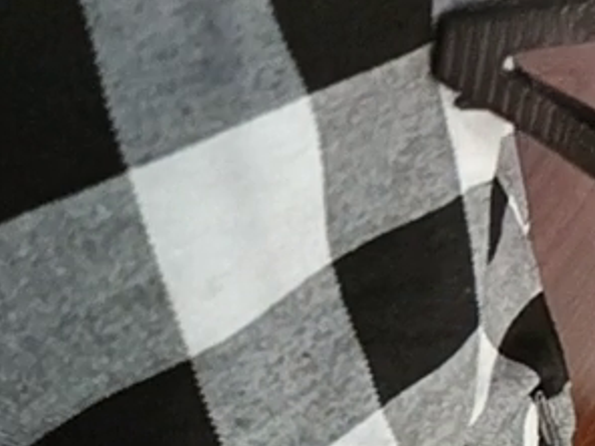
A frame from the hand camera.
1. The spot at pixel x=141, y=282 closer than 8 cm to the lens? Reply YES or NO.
NO
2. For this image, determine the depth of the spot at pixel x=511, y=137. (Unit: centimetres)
around 22.8 cm
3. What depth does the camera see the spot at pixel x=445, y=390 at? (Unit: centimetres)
around 17.2 cm
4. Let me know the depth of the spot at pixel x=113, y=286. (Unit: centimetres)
around 10.6 cm
